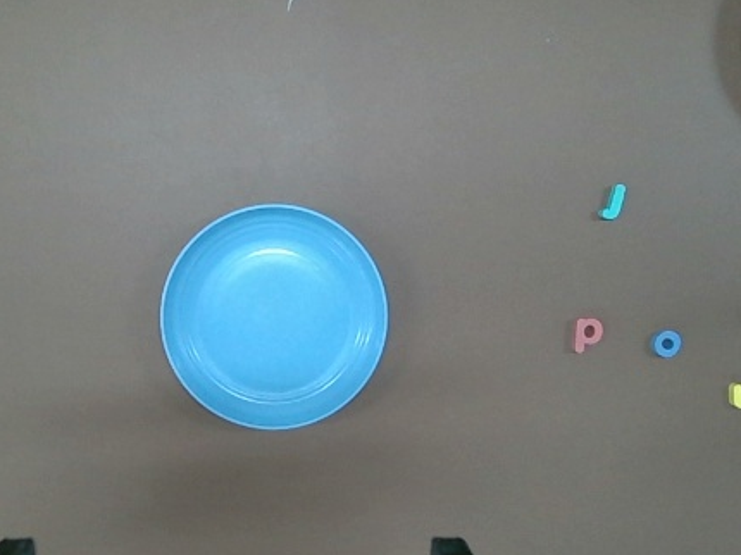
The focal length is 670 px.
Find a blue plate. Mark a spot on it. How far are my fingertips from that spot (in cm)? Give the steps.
Where the fingertips would meet: at (235, 553), depth: about 16.4 cm
Blue plate: at (274, 300), depth: about 59.7 cm
Ahead = object depth - fingertip depth = 59.7 - 16.4 = 43.3 cm
Right of the fingertips: about 0.8 cm
Down from the fingertips: about -6.2 cm
Total distance = sqrt(ahead^2 + right^2 + down^2) = sqrt(43.3^2 + 0.8^2 + (-6.2)^2) = 43.7 cm
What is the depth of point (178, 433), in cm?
61.2
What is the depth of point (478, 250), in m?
0.61
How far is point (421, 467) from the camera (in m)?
0.62
